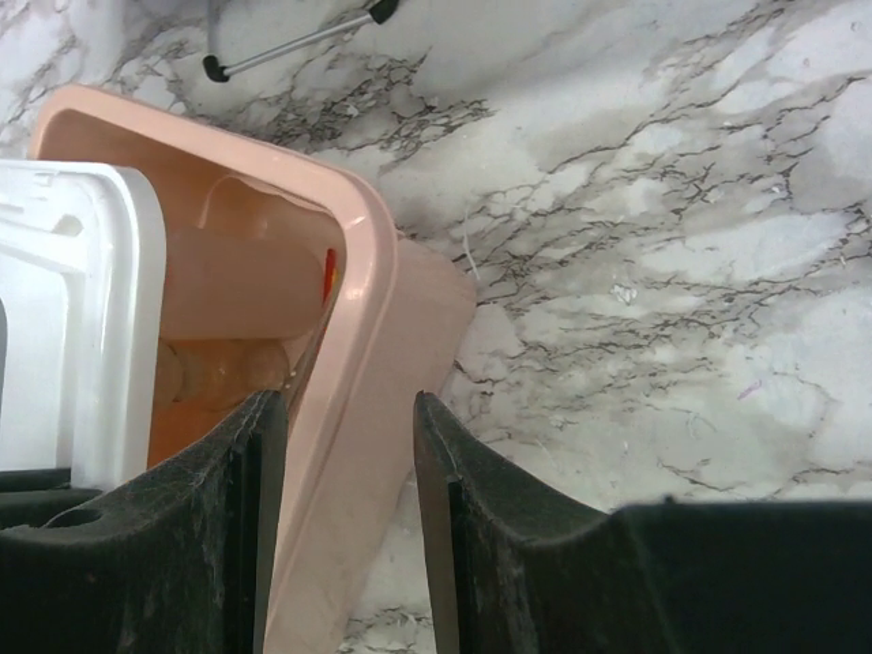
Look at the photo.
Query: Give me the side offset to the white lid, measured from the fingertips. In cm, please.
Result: Estimate: 11.3cm to the left.
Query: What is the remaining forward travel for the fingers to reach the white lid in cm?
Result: 8.9cm.
